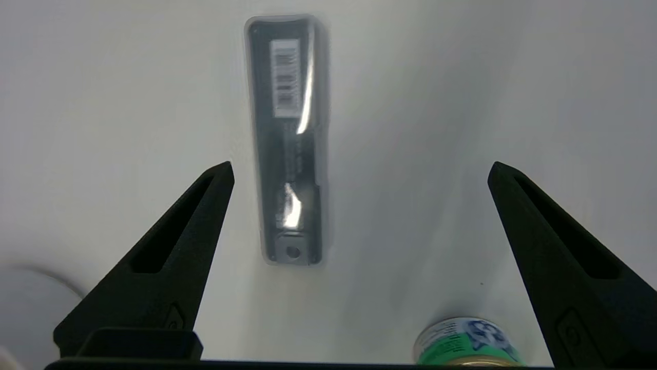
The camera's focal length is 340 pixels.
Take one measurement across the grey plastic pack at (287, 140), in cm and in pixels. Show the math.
Real span ≈ 3.6 cm
Endpoints: (254, 143), (324, 137)
Span in pixels = √((324 - 254)² + (143 - 137)²) = 70 px
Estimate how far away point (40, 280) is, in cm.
21.6
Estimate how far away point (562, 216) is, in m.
0.093
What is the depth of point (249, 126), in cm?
18.4
